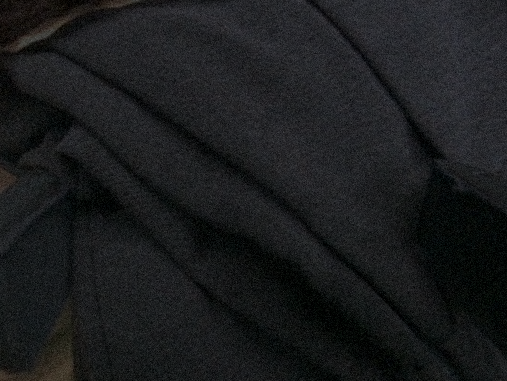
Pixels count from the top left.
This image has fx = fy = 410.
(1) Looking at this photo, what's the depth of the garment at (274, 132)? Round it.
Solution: 4 inches
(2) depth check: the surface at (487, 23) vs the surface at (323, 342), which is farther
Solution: the surface at (487, 23)
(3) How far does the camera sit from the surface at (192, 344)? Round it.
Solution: 3 inches
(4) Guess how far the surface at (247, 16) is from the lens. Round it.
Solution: 4 inches
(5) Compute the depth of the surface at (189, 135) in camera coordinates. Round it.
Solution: 3 inches
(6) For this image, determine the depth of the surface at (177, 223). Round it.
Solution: 3 inches
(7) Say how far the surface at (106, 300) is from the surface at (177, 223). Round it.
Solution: 1 inch
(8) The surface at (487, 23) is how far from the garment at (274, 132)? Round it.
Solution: 4 inches
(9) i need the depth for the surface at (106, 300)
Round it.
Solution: 3 inches
